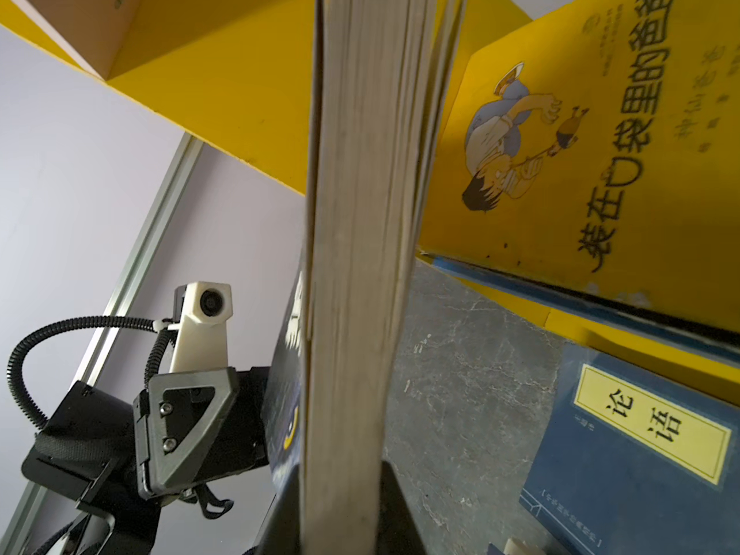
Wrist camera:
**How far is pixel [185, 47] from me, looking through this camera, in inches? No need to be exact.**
Roughly 9in

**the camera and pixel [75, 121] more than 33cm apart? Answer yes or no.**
Yes

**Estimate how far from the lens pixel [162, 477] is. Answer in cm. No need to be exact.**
Roughly 20cm

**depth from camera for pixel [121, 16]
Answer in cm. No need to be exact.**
Roughly 20cm

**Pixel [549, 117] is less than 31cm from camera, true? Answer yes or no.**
Yes

